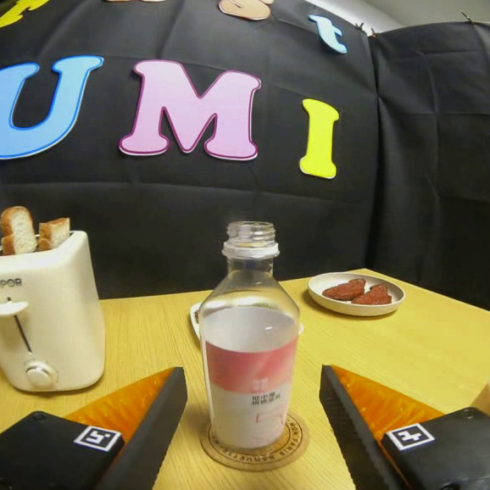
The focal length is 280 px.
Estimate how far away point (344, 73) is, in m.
0.804
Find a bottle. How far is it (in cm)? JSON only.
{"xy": [249, 341], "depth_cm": 13.8}
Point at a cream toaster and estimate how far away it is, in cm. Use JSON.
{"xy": [39, 320], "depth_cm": 17.0}
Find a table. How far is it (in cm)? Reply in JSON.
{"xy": [439, 348], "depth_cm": 34.3}
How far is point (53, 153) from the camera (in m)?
0.395
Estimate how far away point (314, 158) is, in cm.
78.0
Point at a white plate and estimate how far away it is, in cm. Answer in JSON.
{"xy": [357, 303], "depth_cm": 48.3}
